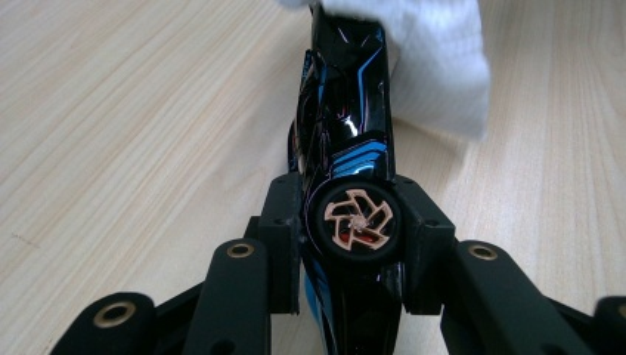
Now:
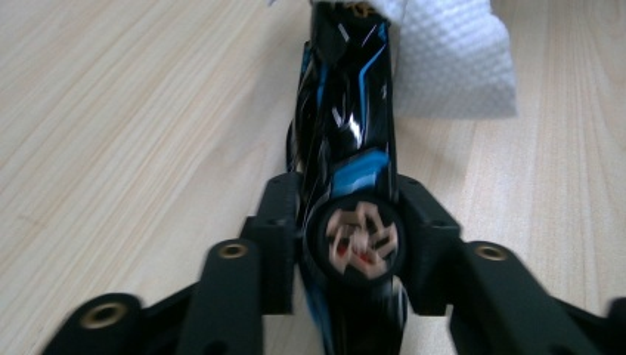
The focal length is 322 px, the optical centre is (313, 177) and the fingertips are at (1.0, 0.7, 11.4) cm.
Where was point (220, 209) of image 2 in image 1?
[217, 234]
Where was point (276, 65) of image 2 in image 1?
[280, 90]
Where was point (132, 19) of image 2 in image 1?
[141, 42]
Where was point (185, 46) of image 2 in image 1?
[190, 69]
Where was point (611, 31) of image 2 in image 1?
[617, 65]
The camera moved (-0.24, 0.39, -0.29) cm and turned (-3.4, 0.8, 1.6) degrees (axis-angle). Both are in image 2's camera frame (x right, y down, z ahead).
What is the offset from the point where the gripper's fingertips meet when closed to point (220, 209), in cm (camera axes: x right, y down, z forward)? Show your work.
In image 1: (217, 234)
Lens distortion: small
With the camera's turn undone = (217, 234) rotated by (3.4, -0.8, -1.6) degrees = (214, 217)
Disparity in y = 217 - 209 = 8 px, too small to triangulate
Depth ~ 15.5 cm
Right of the camera = (x - centre x) * depth / focal length = (220 - 313) * 15.5 / 322 = -4.5 cm
Down from the camera = (y - centre y) * depth / focal length = (209 - 177) * 15.5 / 322 = 1.5 cm
Offset = (right, down, depth) - fingertips = (-4.5, 1.5, 15.5) - (1.0, 0.7, 11.4) = (-5.5, 0.8, 4.1) cm
Between the fingers? no
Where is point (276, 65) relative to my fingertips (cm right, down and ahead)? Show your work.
In image 1: (280, 90)
Lens distortion: small
With the camera's turn undone = (280, 90) rotated by (3.4, -0.8, -1.6) degrees = (272, 70)
Disparity in y = 70 - 65 = 5 px, too small to triangulate
Depth ~ 19.6 cm
Right of the camera = (x - centre x) * depth / focal length = (276 - 313) * 19.6 / 322 = -2.3 cm
Down from the camera = (y - centre y) * depth / focal length = (65 - 177) * 19.6 / 322 = -6.8 cm
Offset = (right, down, depth) - fingertips = (-2.3, -6.8, 19.6) - (1.0, 0.7, 11.4) = (-3.3, -7.5, 8.2) cm
Between the fingers? no
